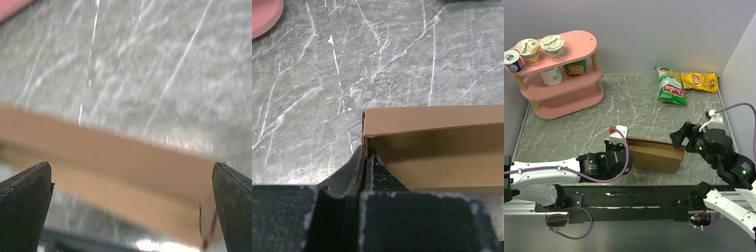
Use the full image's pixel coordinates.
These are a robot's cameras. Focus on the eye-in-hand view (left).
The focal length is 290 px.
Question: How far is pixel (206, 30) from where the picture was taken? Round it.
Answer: 44 cm

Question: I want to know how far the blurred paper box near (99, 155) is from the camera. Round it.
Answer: 23 cm

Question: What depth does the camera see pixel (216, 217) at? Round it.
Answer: 20 cm

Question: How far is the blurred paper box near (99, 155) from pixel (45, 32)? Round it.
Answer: 44 cm

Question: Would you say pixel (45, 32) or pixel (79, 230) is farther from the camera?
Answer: Pixel (45, 32)

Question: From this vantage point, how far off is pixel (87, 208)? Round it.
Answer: 47 cm

